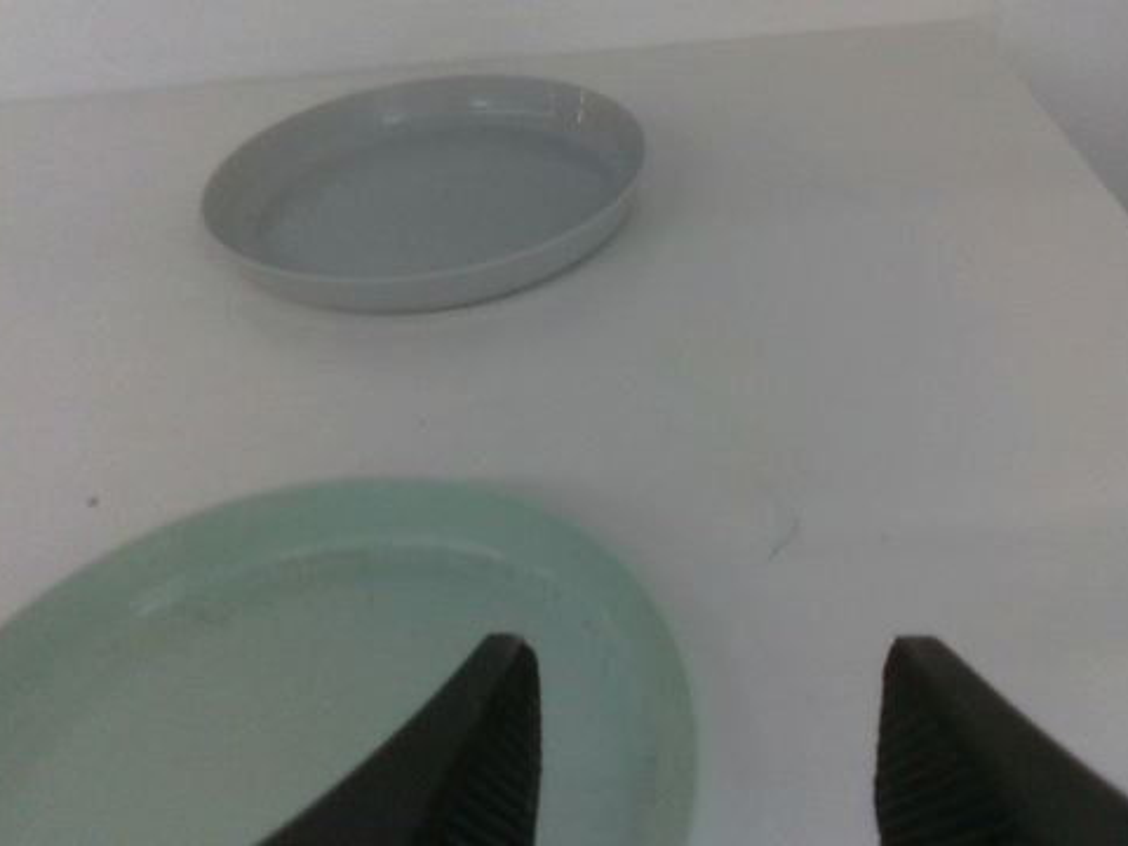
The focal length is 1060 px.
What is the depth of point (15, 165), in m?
0.514
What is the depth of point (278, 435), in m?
0.353
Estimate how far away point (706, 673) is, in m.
0.270
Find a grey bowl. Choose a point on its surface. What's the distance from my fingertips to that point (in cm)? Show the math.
Where the fingertips would meet: at (715, 704), depth: about 11.9 cm
Grey bowl: at (426, 191), depth: about 47.6 cm
Ahead = object depth - fingertip depth = 47.6 - 11.9 = 35.7 cm
Right of the fingertips: about -10.9 cm
Down from the fingertips: about -13.4 cm
Distance = sqrt(ahead^2 + right^2 + down^2) = sqrt(35.7^2 + (-10.9)^2 + (-13.4)^2) = 39.7 cm
